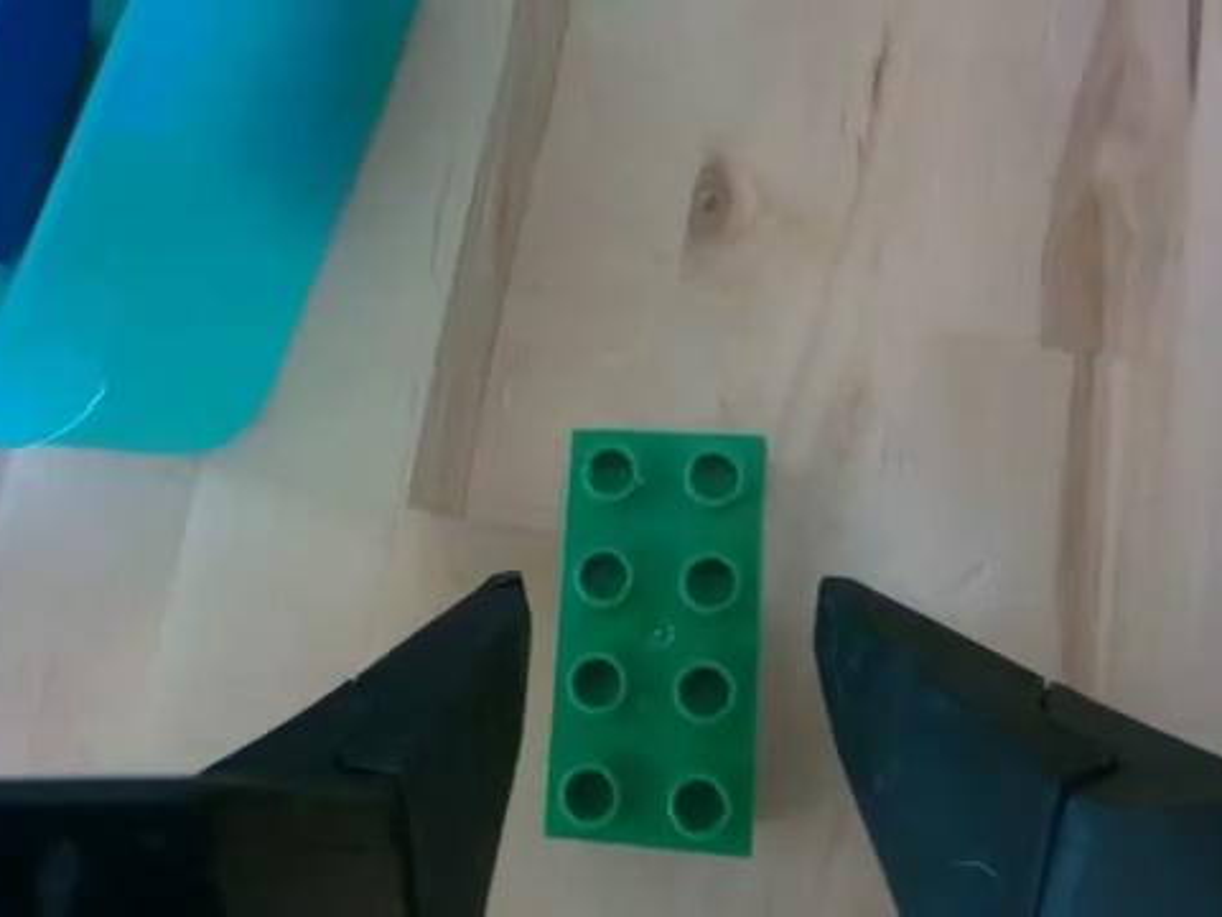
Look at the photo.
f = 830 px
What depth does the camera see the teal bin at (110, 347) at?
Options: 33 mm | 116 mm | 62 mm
116 mm
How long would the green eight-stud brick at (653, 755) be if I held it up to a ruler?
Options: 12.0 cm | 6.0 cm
6.0 cm
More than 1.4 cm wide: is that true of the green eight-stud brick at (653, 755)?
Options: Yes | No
Yes
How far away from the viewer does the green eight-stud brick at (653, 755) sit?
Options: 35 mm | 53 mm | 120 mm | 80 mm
120 mm
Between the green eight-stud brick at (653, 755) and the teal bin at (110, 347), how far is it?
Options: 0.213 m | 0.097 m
0.097 m
